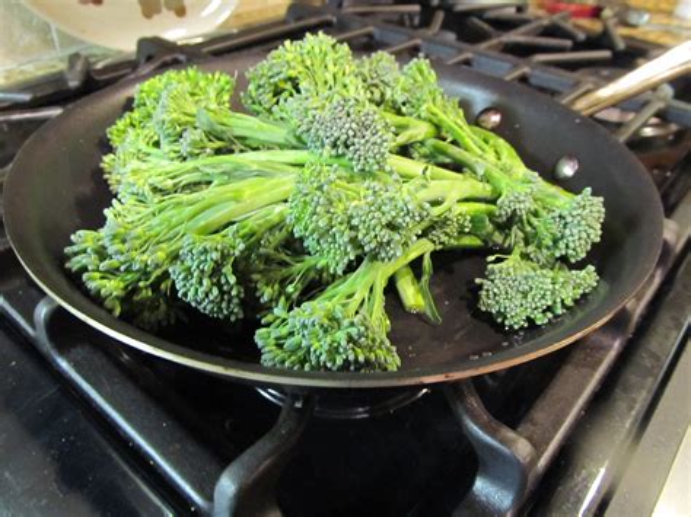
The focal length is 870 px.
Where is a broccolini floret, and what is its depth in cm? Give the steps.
Location: (162, 242)
Edges: (86, 286), (293, 184)
Size in pixels = sqrt((293 - 86)^2 + (286 - 184)^2) = 231 px
Real size ≈ 9.1 cm
Distance from the camera = focal length * real size / size in pixels = 870 * 9.1 / 231 = 34.3 cm
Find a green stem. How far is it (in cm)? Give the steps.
Location: (241, 207)
Edges: (187, 229), (293, 182)
Size in pixels = sqrt((293 - 187)^2 + (229 - 182)^2) = 116 px
Real size ≈ 4.8 cm
Distance from the camera = focal length * real size / size in pixels = 870 * 4.8 / 116 = 36.0 cm
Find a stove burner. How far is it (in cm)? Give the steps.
Location: (353, 402)
Edges: (261, 395), (429, 391)
Size in pixels = sqrt((429 - 261)^2 + (395 - 391)^2) = 168 px
Real size ≈ 6.6 cm
Distance from the camera = focal length * real size / size in pixels = 870 * 6.6 / 168 = 34.2 cm
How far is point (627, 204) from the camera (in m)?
0.389
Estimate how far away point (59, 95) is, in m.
0.493
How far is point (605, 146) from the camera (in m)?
0.416
